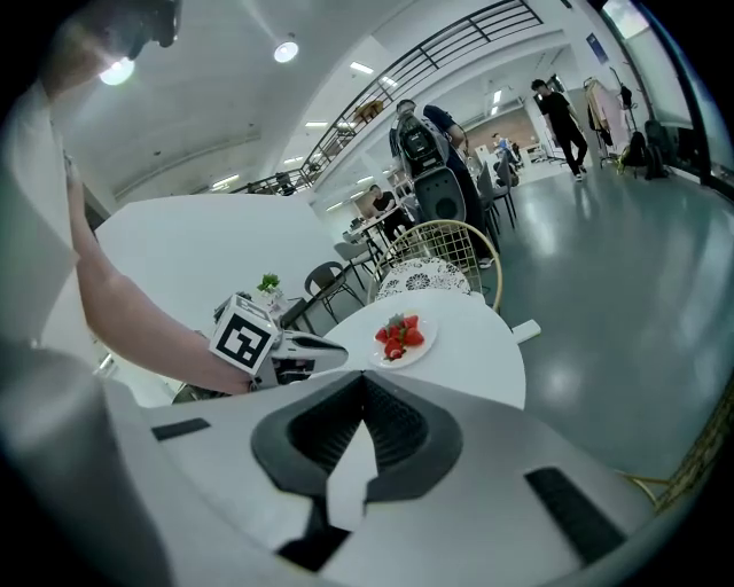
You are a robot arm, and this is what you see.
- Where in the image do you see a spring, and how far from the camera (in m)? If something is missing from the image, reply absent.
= absent
